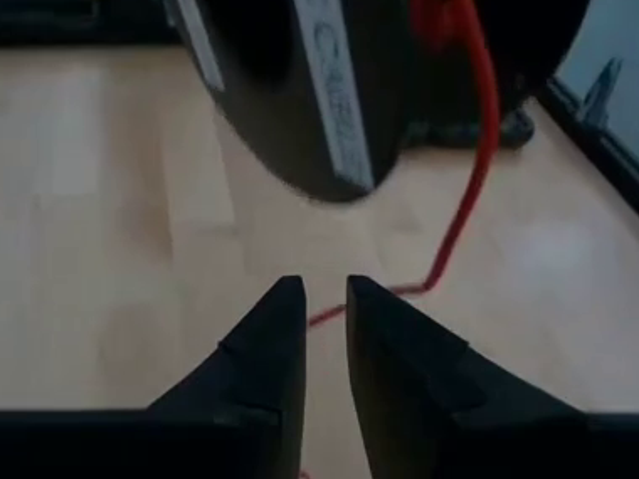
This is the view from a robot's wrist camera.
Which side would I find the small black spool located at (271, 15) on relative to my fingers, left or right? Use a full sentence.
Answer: From the hand's current position, the small black spool located at (271, 15) is to the left.
